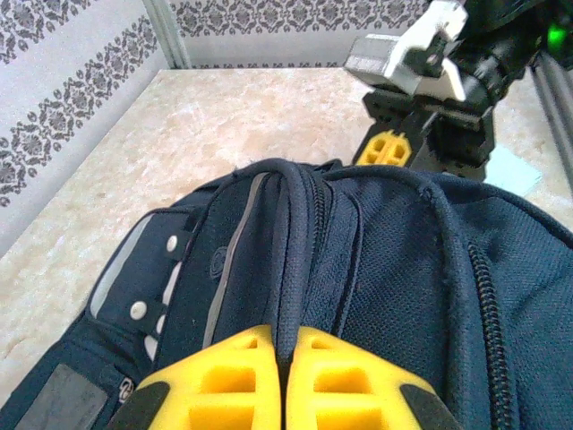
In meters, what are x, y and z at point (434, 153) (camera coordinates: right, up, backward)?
(0.120, 0.050, -0.272)

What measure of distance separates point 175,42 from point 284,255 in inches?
32.40

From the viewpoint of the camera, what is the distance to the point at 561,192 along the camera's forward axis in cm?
40.9

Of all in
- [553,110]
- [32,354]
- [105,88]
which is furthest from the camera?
[105,88]

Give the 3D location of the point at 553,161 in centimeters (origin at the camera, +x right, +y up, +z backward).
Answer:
(34.5, 7.1, -44.0)

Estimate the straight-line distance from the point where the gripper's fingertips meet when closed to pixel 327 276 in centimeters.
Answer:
2.8

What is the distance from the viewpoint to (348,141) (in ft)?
1.717

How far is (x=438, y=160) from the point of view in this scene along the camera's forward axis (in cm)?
28.1

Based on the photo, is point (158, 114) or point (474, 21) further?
point (158, 114)

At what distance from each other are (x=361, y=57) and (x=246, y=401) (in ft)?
0.755

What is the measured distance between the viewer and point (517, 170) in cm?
40.1

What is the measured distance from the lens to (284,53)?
746mm

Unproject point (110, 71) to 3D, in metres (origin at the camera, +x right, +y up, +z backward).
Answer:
(-0.314, 0.271, -0.645)

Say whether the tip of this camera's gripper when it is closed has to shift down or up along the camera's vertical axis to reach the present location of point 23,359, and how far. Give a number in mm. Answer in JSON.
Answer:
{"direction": "down", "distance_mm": 118}

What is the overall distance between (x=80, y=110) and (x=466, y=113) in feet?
1.949

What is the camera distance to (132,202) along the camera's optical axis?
508 millimetres

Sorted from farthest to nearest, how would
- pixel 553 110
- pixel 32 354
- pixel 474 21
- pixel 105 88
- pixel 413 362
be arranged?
pixel 105 88 → pixel 553 110 → pixel 32 354 → pixel 474 21 → pixel 413 362

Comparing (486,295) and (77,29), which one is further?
(77,29)

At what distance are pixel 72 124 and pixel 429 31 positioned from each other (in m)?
0.572

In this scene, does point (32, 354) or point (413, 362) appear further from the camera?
point (32, 354)

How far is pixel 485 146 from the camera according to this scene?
0.259 metres

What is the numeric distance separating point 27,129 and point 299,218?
57.1 centimetres

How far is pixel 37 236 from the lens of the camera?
49.2 cm

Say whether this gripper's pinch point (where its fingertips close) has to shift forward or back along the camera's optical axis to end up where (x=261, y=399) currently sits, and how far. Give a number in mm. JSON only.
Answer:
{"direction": "back", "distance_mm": 35}

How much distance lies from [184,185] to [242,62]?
41.0 centimetres

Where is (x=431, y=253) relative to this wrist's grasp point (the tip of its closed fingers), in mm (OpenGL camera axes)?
(47, 23, -19)

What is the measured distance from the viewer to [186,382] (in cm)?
6.4
